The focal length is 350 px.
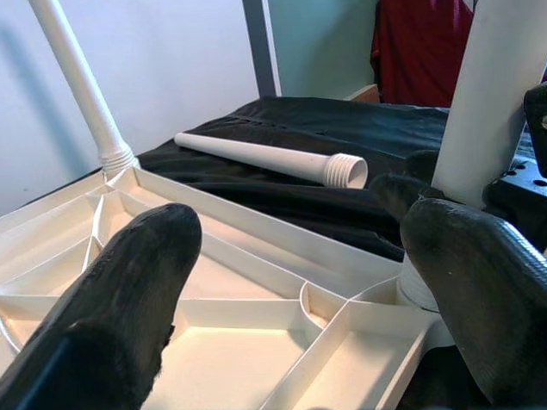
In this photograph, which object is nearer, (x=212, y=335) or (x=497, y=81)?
(x=497, y=81)

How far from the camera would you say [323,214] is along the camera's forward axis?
0.341 m

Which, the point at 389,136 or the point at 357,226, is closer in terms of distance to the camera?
the point at 357,226

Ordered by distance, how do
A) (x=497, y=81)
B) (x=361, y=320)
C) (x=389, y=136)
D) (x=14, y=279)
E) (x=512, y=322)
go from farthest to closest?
1. (x=389, y=136)
2. (x=14, y=279)
3. (x=361, y=320)
4. (x=497, y=81)
5. (x=512, y=322)

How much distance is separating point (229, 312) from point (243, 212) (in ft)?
0.354

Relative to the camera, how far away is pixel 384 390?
0.182 metres

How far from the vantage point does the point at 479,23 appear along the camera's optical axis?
14.3cm

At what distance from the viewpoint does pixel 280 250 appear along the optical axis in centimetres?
30.4

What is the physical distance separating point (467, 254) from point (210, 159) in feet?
1.558

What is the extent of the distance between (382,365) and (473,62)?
16.0cm

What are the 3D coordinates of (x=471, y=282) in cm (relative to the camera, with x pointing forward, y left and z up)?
(7.3, -4.2, -1.6)

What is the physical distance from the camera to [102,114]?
43.5cm

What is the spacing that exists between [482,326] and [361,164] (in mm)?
314

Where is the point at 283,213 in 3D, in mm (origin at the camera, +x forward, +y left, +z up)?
(363, -11, -9)

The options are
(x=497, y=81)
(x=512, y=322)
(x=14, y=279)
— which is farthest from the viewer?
(x=14, y=279)

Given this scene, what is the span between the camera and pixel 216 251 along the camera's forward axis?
31.3 cm

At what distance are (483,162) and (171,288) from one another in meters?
0.148

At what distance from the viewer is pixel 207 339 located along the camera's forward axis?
0.242m

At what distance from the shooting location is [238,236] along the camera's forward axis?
0.328m

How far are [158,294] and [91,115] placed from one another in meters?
0.432

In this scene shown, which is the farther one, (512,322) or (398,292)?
(398,292)

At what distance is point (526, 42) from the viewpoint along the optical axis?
0.136 metres

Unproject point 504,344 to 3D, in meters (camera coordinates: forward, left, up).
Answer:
(0.065, -0.043, -0.026)
